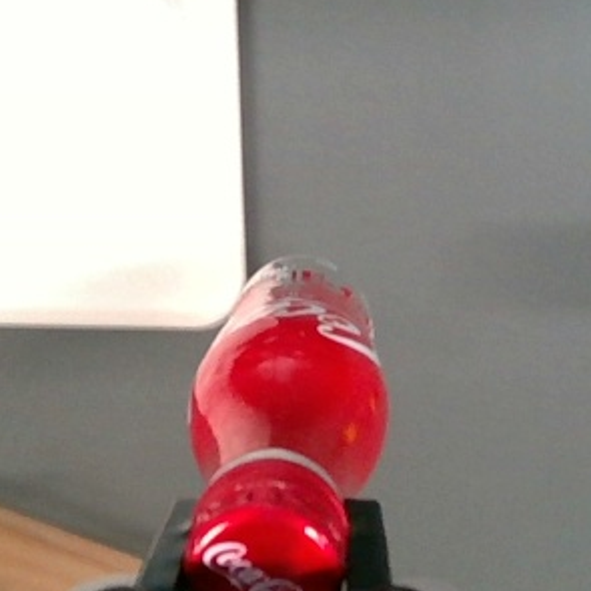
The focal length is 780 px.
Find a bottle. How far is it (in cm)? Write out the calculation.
Position in the image: (289, 407)
Endpoints: (191, 437), (375, 465)
Size in the image = √((375 - 191)² + (465 - 437)²) = 186 px
Actual size ≈ 4.5 cm
Distance = focal length · actual size / size in the image = 780 · 4.5 / 186 = 18.9 cm
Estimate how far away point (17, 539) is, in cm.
54.0
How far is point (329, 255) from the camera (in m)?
0.49
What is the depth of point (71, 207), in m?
0.49
